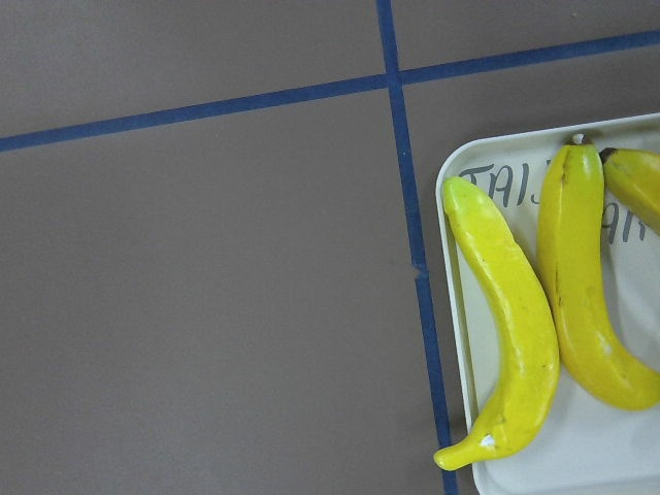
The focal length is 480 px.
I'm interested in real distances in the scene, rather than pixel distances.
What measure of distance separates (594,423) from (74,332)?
38.8 centimetres

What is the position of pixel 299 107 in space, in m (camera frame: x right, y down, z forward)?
(-0.022, -0.101, 0.341)

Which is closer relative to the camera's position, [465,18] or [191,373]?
[465,18]

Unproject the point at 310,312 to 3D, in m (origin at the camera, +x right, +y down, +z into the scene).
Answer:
(-0.014, 0.046, 0.350)

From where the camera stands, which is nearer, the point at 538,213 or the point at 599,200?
the point at 599,200

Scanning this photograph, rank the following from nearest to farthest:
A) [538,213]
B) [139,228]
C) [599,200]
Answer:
[599,200]
[538,213]
[139,228]

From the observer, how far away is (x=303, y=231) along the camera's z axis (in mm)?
346

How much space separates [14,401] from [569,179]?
43.1cm

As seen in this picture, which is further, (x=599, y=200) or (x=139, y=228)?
(x=139, y=228)

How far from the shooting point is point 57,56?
34.8cm

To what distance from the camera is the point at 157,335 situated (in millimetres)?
357

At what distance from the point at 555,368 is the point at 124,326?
12.02 inches

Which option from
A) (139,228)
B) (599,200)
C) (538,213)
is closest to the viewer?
(599,200)

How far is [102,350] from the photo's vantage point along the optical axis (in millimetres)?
360

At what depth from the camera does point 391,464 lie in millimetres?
354

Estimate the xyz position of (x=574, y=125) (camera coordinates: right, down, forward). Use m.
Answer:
(0.165, -0.085, 0.324)

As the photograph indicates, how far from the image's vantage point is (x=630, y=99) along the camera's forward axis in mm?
330

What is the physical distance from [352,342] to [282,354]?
0.052m

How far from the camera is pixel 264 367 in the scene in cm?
35.4

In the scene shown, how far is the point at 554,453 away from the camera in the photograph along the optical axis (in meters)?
0.347

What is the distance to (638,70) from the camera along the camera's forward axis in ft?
1.075

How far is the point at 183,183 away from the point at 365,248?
141mm

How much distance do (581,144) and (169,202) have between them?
0.287 metres
